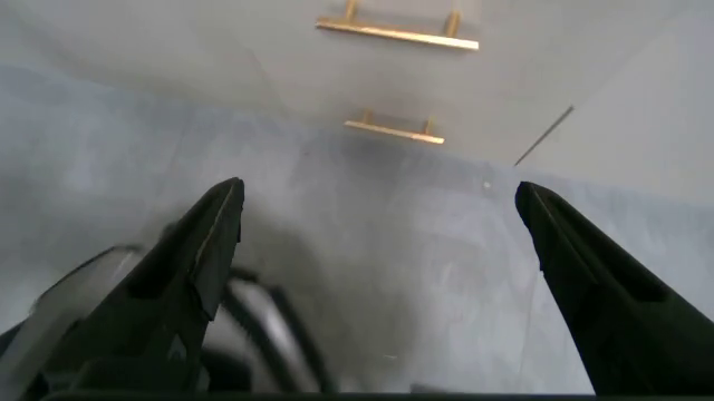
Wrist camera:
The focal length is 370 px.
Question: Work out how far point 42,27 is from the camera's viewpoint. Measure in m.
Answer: 0.502

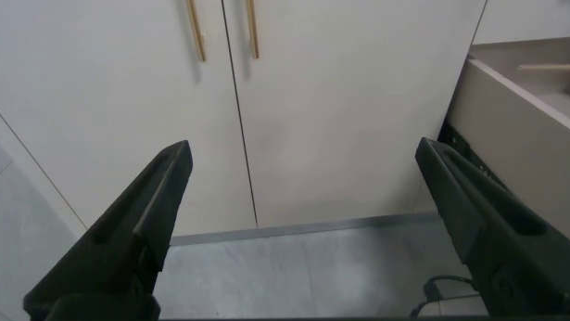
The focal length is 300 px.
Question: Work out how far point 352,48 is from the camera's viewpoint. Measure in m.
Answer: 0.493

